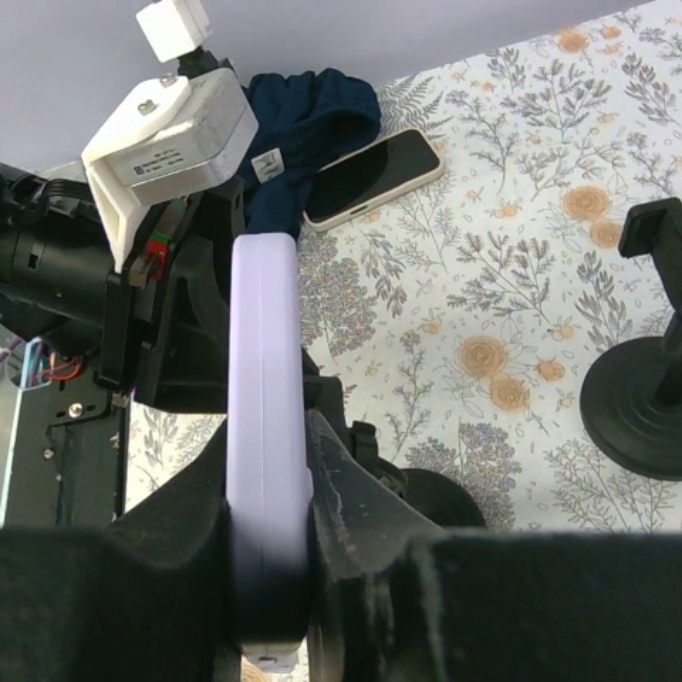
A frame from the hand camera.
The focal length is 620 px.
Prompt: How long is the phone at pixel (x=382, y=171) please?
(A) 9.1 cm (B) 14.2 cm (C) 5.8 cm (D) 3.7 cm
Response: B

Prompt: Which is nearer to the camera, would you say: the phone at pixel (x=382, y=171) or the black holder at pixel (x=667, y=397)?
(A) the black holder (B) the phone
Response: A

